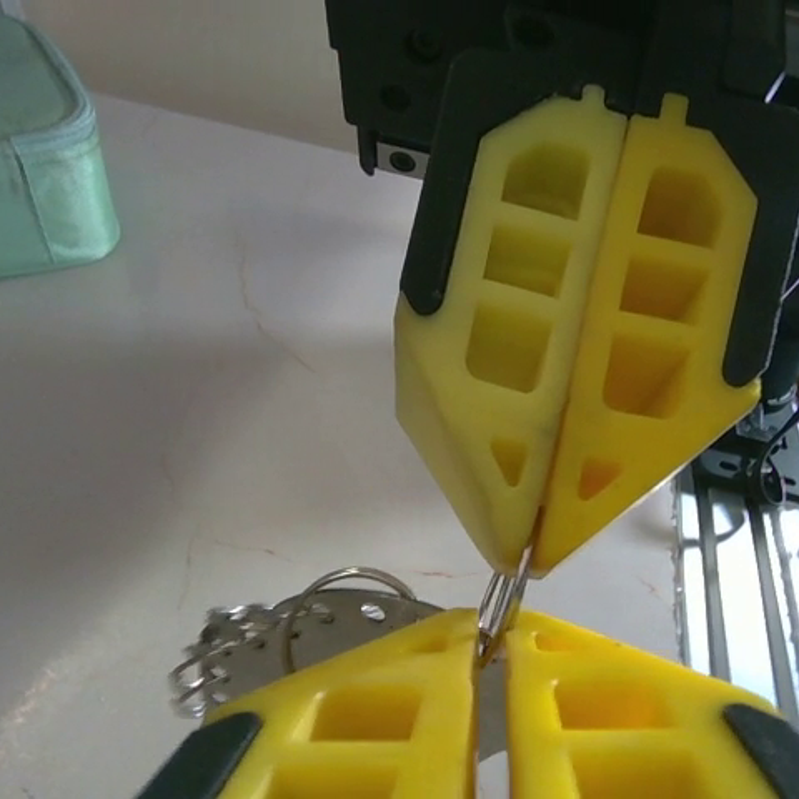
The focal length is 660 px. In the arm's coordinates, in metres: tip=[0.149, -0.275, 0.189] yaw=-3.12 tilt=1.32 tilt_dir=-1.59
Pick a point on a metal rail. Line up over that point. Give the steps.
Metal rail: pixel (729, 533)
Where the gripper would land: (491, 642)
Offset right in the picture ≈ 0.160 m
Offset up in the picture ≈ 0.173 m
Picture right, in the arm's axes = (cos(yaw), sin(yaw)) = (cos(-3.12), sin(-3.12)) = (-1.000, -0.022)
Picture up, in the arm's axes = (-sin(yaw), cos(yaw)) = (0.022, -1.000)
Move = offset right * picture right + offset up * picture up = 0.160 * (-1.000, -0.022) + 0.173 * (0.022, -1.000) = (-0.156, -0.177) m
New position = tip + move = (0.149, -0.275) + (-0.156, -0.177) = (-0.007, -0.452) m
Length of the move = sqrt((-0.156)^2 + (-0.177)^2) = 0.236 m
Lined up already (within 0.02 m)? 0.236 >= 0.02, so no
